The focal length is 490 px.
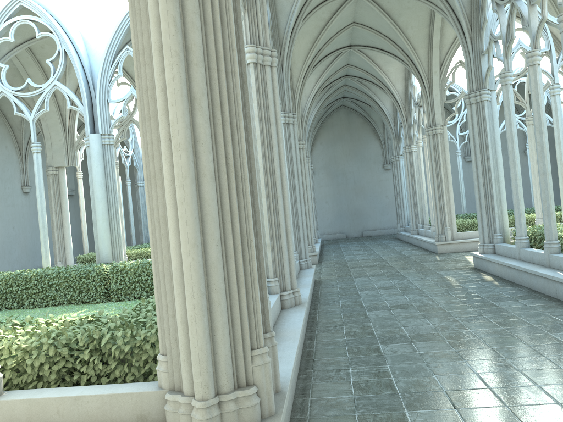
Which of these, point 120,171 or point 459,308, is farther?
point 120,171

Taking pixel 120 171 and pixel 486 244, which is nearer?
pixel 486 244

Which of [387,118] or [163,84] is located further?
[387,118]

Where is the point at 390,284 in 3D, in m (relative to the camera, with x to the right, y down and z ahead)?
(2.28, 1.55, 10.24)

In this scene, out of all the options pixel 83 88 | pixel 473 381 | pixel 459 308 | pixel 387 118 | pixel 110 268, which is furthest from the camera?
pixel 387 118

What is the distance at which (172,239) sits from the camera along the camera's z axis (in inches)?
121

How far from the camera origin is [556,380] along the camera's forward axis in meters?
4.25

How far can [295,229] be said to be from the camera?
1143 centimetres

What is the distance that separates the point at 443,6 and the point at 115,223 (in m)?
9.38

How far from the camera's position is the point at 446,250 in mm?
15469

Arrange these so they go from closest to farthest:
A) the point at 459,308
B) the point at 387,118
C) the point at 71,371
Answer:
1. the point at 71,371
2. the point at 459,308
3. the point at 387,118

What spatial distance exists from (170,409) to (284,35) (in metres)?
9.89

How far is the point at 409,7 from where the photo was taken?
47.3 ft

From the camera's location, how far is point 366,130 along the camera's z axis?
93.7ft

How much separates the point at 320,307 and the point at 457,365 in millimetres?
3783

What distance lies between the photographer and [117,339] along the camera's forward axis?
145 inches

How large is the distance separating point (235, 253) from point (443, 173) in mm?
13602

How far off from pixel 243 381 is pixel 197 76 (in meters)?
1.96

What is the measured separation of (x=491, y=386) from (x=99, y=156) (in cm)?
1023

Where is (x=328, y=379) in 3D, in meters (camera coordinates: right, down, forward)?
(0.47, 1.67, 4.82)

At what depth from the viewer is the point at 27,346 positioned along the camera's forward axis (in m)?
3.73

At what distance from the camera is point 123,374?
3.67m

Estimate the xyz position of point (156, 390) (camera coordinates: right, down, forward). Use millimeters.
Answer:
(-824, 1183, 3212)
